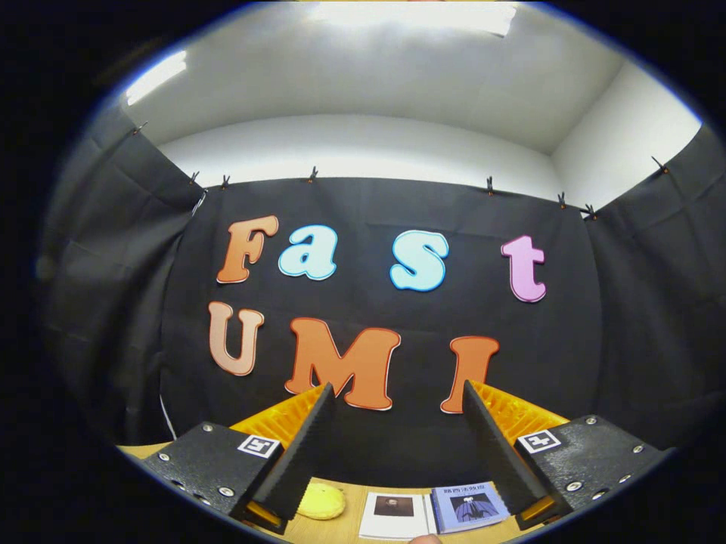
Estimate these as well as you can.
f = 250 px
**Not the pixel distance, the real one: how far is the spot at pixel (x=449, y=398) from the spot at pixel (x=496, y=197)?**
~36 inches

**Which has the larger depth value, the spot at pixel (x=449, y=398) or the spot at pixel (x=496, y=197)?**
The spot at pixel (x=496, y=197)

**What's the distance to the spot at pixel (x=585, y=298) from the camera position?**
~26 inches

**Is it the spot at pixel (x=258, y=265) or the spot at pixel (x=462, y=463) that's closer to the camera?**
The spot at pixel (x=462, y=463)

